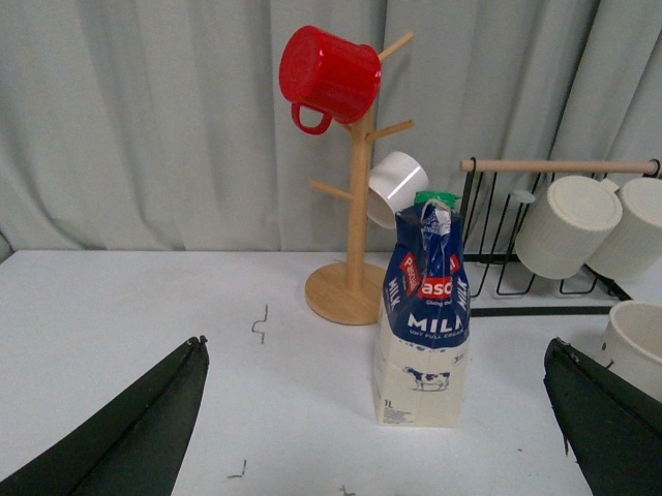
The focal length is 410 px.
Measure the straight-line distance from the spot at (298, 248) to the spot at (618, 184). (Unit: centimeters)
42.0
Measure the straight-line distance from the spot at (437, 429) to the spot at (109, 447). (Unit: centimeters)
35.8
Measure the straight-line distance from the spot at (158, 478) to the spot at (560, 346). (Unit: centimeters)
9.1
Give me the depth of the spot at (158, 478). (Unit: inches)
3.1
